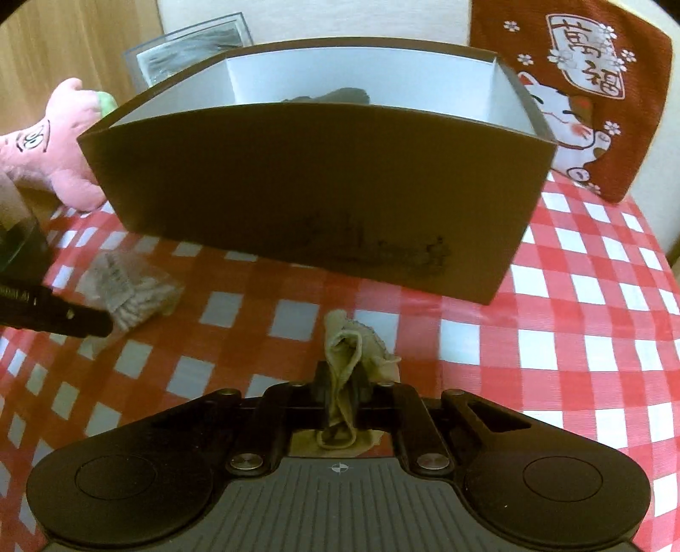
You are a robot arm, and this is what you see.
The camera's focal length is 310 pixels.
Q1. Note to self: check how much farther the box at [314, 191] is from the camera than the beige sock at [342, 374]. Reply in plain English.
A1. About 48 mm.

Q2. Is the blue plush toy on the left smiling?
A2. The plush toy is pink, not blue

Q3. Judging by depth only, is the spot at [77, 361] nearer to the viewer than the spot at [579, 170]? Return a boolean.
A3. True

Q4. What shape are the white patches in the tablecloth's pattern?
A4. Squares, roughly

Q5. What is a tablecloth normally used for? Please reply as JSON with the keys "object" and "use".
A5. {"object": "tablecloth", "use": "covering and protecting a table"}

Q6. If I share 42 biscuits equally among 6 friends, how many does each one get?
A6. Each friend gets 7 biscuits.

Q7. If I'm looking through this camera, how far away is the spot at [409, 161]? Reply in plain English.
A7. Estimated at 130 mm.

